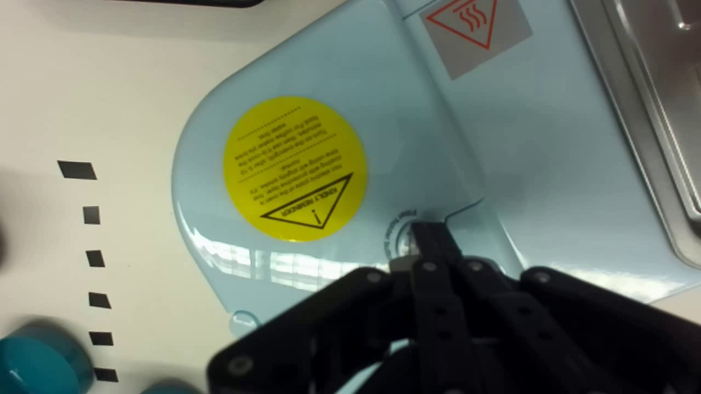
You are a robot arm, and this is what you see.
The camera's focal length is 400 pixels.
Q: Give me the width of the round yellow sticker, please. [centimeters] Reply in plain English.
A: Looks like 6.7 cm.
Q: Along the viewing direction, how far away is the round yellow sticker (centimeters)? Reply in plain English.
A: It's roughly 18.1 cm from the lens.
